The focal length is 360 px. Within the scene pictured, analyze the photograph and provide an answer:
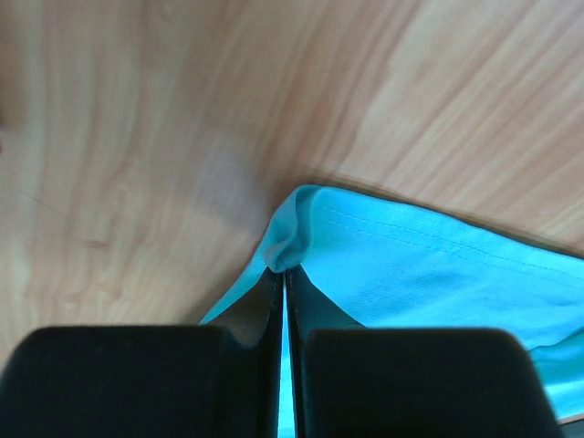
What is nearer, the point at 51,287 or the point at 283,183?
the point at 283,183

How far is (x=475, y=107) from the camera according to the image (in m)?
0.105

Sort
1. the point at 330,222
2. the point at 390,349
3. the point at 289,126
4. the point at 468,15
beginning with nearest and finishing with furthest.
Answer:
the point at 390,349 < the point at 468,15 < the point at 289,126 < the point at 330,222

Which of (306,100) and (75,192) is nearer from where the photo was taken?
(306,100)

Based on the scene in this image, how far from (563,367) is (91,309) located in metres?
0.294

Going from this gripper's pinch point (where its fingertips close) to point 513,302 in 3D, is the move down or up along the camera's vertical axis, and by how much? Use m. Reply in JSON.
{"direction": "down", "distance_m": 0.024}

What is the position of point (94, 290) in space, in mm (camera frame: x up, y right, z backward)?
(-36, -96, -173)

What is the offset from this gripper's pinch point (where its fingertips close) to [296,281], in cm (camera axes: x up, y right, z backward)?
(0.0, 0.4, 3.5)

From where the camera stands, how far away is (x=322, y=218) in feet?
0.446

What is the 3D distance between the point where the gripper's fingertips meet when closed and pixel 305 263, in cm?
1.0

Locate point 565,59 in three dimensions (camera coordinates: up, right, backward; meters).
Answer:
(0.043, 0.075, -0.095)

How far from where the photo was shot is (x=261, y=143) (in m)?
0.113

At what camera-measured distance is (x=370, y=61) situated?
0.095m

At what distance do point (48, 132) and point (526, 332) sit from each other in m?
0.256

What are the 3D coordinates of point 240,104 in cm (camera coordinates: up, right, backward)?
(3.3, -1.4, -10.4)

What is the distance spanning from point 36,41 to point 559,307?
24.8 centimetres

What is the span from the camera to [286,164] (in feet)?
0.391

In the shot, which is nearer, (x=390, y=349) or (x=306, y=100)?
(x=390, y=349)

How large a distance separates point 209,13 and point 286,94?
0.029m

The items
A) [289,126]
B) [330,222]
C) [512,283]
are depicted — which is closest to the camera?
[289,126]

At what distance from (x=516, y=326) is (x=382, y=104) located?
17.1 cm

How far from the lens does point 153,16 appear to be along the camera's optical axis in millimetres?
86

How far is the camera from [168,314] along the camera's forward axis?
0.620ft

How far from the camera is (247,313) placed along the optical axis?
0.088 m

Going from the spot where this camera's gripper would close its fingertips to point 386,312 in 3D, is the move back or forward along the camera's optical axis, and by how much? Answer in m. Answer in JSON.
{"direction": "forward", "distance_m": 0.038}

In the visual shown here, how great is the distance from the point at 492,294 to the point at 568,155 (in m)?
0.084

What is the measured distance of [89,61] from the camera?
3.70 inches
